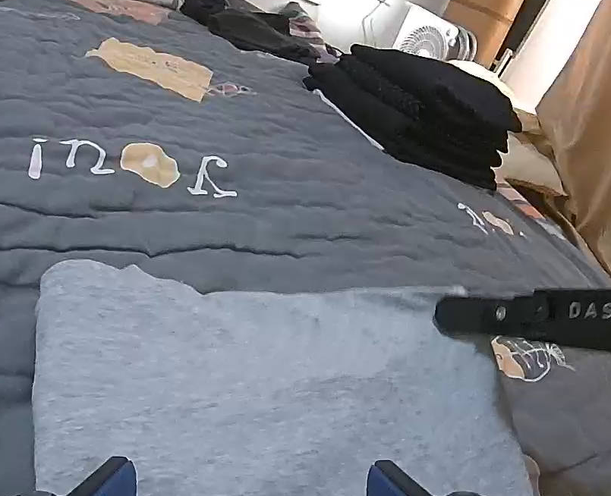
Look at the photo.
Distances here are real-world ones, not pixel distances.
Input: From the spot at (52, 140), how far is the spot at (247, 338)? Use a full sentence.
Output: The 3D distance between the spot at (52, 140) and the spot at (247, 338) comes to 30.1 centimetres.
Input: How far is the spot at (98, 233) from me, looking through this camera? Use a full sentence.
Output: The depth of the spot at (98, 233) is 36.6 centimetres.
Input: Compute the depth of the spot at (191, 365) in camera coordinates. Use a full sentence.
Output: The image puts the spot at (191, 365) at a depth of 24.1 centimetres.
